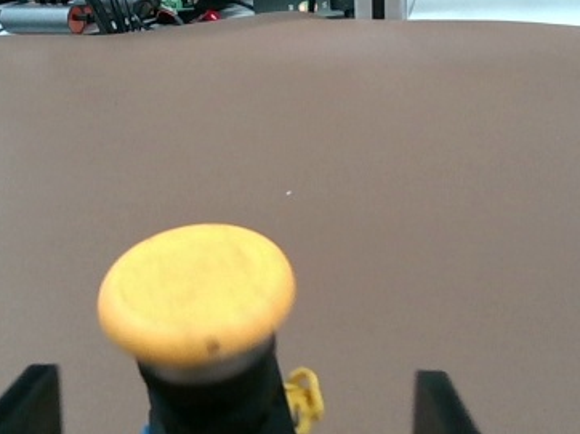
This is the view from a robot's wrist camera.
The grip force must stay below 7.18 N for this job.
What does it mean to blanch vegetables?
Boil briefly, then chill in ice water
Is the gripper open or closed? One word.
Open
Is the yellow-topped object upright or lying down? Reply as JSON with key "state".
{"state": "upright"}
Tell me the end-effector-frame translation to the spot at (197,292). Reply in plain English.
0.4 centimeters to the left, 4.4 centimeters up and 4.6 centimeters back, relative to the hand.
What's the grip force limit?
The grip force limit is 7.18 N.
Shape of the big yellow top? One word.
Round
